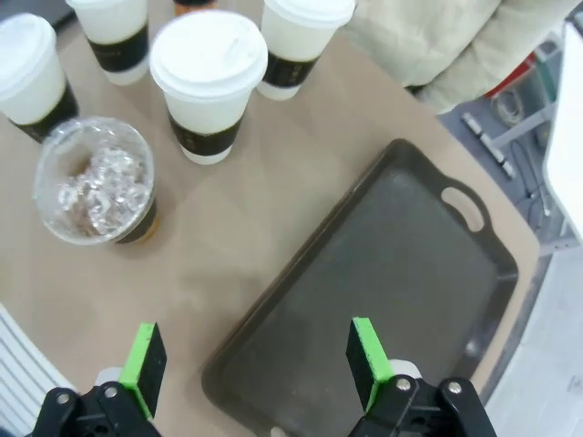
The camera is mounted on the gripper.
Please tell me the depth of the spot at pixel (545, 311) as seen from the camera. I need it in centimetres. 141.6
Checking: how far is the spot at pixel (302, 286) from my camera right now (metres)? 0.360
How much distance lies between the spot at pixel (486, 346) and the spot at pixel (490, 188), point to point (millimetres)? 249
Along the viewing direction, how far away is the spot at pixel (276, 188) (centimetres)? 37.7
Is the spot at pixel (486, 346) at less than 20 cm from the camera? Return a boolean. False
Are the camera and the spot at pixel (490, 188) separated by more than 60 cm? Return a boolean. False
